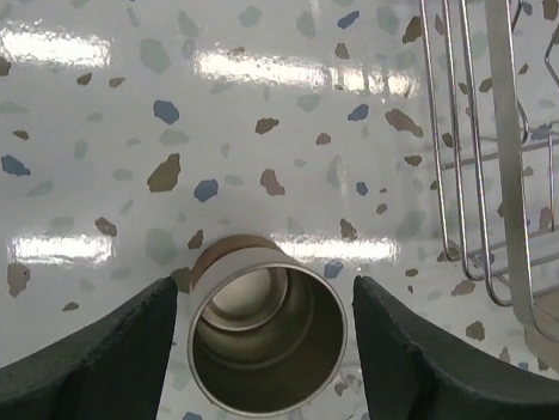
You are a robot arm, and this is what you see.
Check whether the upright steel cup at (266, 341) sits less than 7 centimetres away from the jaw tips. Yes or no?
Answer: No
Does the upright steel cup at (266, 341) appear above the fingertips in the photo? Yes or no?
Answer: No
